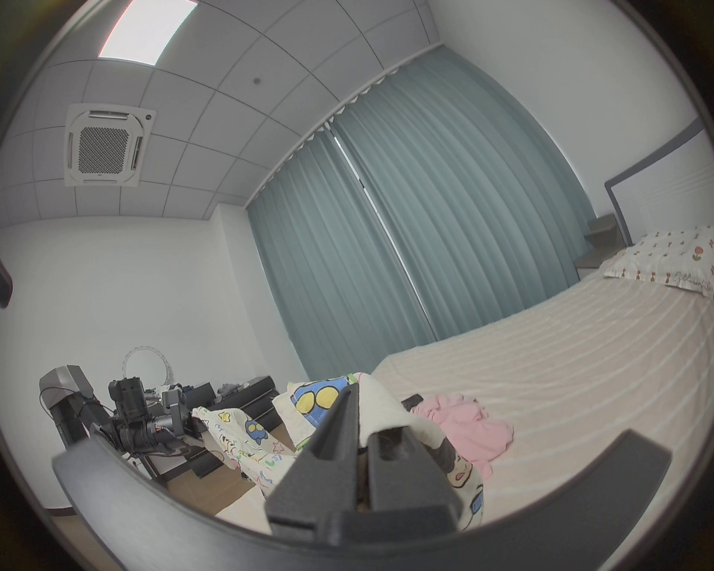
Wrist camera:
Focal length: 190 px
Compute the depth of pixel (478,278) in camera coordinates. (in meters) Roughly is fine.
1.30 m
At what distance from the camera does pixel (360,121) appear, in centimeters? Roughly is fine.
157 cm
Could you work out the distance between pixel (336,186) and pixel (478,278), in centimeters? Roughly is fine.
152 cm
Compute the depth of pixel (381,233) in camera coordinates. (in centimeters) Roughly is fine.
162 cm
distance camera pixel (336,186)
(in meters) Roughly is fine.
1.77 m
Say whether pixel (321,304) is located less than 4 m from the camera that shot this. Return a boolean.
true
